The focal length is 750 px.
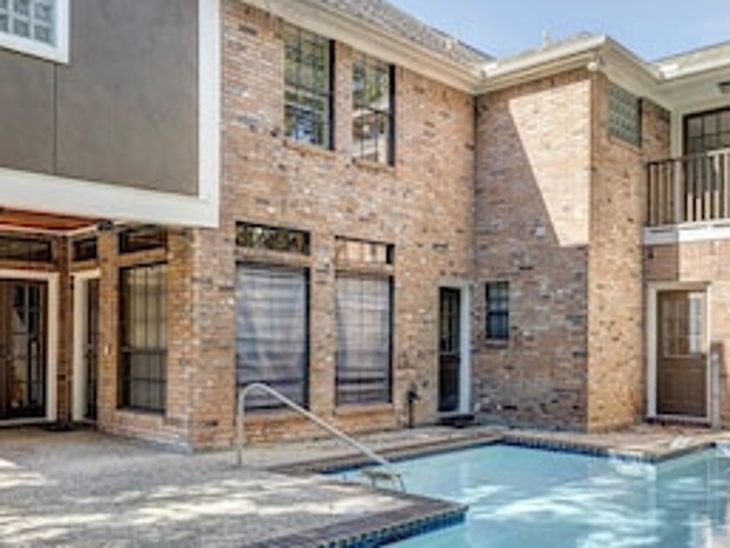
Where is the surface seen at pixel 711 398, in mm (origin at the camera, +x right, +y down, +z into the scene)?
(5290, 1986, 11832)

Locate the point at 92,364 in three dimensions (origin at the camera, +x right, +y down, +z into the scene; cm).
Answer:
(-408, 139, 1085)

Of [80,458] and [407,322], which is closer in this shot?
[80,458]

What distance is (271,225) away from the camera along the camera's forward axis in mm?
9297

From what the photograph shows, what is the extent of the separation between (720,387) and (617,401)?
5.02 ft

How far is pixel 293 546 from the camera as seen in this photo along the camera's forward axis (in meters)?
4.85

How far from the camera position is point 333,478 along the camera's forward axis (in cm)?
751

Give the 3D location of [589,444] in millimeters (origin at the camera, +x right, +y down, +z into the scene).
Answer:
(2936, 2302, 10012)

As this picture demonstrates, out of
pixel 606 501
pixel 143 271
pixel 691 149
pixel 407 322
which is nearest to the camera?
pixel 606 501

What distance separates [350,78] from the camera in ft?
34.3

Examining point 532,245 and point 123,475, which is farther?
point 532,245

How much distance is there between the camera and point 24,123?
6.74 meters

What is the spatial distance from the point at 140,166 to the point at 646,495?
6435 mm

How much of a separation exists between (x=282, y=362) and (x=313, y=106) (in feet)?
11.2

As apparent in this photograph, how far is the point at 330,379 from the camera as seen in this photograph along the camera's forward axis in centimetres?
997

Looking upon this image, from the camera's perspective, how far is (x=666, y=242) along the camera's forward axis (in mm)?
12601

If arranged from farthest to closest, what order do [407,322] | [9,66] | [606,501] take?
[407,322] > [606,501] > [9,66]

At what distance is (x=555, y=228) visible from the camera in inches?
456

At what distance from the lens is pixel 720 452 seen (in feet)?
34.6

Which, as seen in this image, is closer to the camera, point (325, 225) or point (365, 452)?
point (365, 452)

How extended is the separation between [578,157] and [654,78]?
2258mm

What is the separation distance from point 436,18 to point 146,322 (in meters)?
8.77

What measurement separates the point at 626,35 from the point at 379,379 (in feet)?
21.1
